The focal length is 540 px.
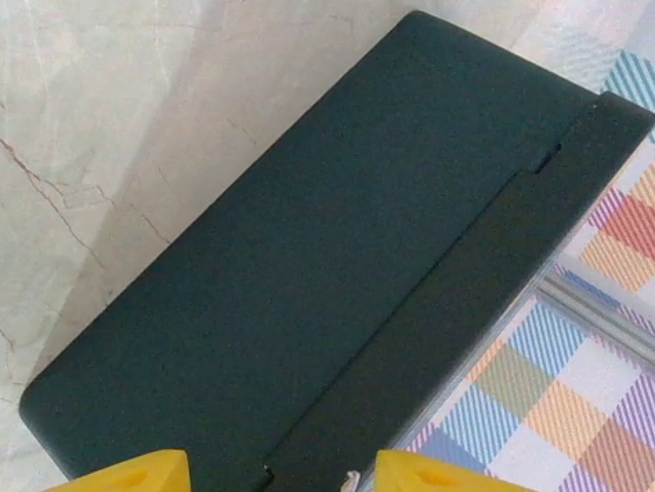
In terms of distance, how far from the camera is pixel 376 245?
13.6cm

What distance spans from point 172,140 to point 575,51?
347 millimetres

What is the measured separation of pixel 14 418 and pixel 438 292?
11.2 centimetres

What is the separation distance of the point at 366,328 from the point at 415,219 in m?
0.031

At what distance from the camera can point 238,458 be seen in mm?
117

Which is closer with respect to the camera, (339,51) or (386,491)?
(386,491)

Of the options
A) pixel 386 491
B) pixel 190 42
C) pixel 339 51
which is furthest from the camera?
pixel 339 51

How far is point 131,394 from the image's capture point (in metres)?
0.125

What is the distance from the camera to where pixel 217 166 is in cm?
13.9

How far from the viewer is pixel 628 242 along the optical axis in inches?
28.72

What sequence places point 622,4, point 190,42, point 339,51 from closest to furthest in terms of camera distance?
point 190,42
point 339,51
point 622,4

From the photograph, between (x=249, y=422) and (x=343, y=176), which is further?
(x=343, y=176)

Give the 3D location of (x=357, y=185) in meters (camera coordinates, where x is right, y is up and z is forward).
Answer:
(0.008, 0.016, 0.144)

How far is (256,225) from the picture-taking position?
0.142 meters

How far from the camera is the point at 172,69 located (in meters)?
0.109

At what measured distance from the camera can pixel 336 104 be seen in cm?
15.7

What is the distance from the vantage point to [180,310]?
134 millimetres

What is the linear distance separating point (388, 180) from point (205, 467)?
0.274 feet

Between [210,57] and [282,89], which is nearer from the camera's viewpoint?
[210,57]

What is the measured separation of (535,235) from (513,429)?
0.769 meters

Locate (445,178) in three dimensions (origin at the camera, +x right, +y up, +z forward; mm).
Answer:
(30, 17, 142)

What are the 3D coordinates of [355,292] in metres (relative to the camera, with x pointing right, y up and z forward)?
(0.007, -0.011, 0.131)

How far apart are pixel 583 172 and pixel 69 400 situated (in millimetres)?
138
